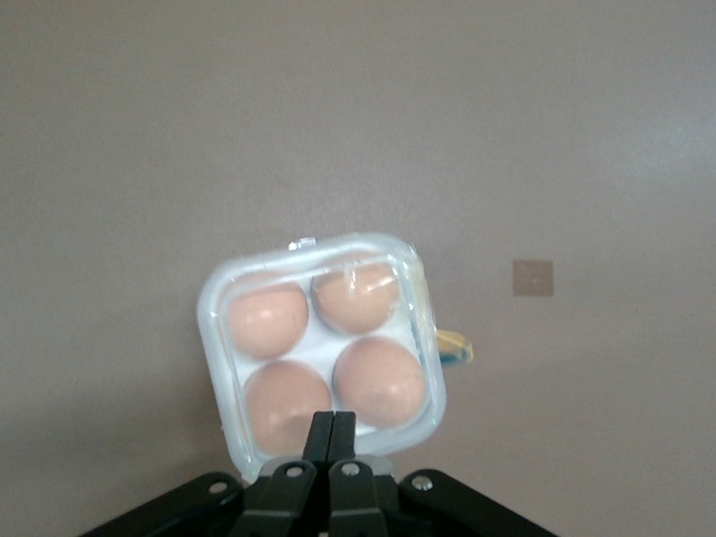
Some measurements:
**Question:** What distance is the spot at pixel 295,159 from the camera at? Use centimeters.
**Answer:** About 24.6 cm

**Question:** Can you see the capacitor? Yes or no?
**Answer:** No

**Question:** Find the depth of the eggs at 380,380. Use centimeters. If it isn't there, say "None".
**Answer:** About 19.9 cm

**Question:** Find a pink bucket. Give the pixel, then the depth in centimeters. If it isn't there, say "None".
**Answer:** None

